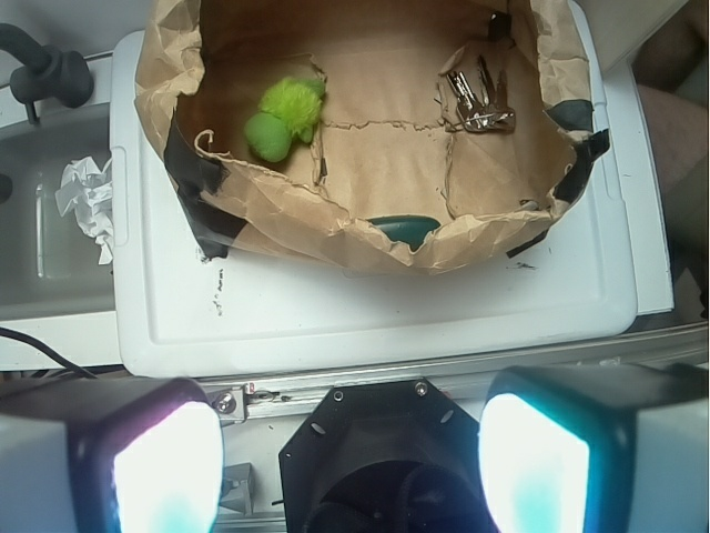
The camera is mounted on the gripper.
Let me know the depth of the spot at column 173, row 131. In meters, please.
0.169
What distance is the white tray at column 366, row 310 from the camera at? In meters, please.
0.279
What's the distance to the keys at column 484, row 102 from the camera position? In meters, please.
0.287
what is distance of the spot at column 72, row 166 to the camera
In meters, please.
0.306
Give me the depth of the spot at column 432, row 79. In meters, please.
0.292
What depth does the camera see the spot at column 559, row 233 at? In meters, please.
0.280
